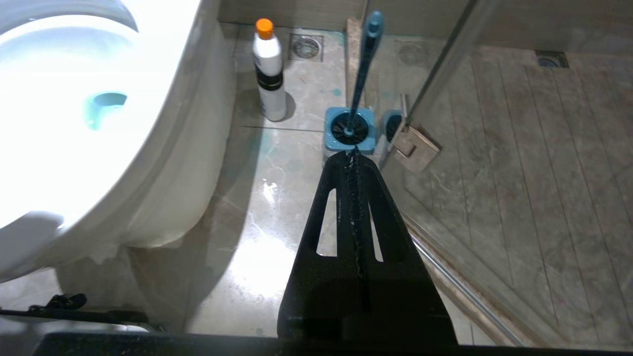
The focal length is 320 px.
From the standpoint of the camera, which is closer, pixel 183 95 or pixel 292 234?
pixel 183 95

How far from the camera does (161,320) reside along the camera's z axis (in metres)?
0.634

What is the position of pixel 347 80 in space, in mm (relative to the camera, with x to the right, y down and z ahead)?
(75, -268, 874)

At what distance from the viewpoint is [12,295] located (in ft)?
2.080

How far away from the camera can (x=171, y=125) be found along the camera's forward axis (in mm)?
402

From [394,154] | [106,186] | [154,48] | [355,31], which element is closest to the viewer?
[106,186]

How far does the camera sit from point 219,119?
774 mm

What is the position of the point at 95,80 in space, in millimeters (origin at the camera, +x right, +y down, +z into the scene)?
(-388, -166, 533)

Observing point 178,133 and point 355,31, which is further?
point 355,31

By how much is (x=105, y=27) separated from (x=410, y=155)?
50.0cm

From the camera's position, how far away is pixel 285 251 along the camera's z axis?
699mm

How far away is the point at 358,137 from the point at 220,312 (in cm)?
45.5

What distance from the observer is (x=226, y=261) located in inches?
26.94

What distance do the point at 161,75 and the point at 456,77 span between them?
1.122 ft

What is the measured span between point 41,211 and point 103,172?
2.48 inches

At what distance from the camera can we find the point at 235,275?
674 millimetres

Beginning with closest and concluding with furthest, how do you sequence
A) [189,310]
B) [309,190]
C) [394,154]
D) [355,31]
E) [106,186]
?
[106,186] → [394,154] → [189,310] → [309,190] → [355,31]

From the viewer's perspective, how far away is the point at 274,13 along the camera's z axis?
0.921m

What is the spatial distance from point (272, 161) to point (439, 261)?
0.446 m

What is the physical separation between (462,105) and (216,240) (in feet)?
1.854

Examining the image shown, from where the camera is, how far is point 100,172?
0.318 meters

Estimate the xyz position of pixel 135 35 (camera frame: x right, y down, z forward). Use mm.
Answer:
(-276, -211, 463)

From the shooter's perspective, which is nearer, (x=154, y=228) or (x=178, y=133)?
(x=178, y=133)
